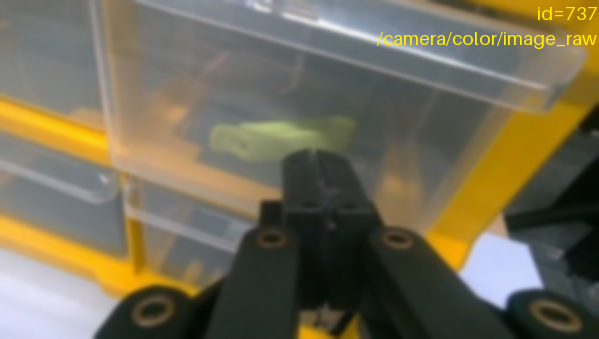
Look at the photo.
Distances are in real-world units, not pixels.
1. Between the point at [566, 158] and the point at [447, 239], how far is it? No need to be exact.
approx. 203 centimetres
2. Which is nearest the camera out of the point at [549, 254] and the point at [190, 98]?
the point at [190, 98]
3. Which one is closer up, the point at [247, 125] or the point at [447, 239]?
the point at [247, 125]
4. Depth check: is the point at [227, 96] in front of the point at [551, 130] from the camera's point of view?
nope
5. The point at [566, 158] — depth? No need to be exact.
approx. 178 centimetres
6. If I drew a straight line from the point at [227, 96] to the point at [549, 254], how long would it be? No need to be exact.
approx. 144 centimetres
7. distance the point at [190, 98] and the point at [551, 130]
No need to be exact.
approx. 11 centimetres
